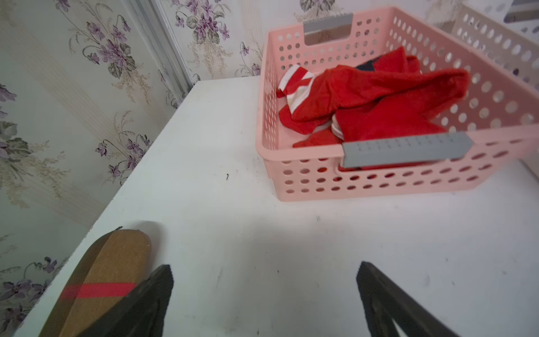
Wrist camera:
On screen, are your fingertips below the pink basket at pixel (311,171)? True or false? True.
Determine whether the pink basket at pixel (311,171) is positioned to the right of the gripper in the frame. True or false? True.
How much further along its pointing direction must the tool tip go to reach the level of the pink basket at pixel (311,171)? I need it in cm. Roughly 7.9 centimetres.
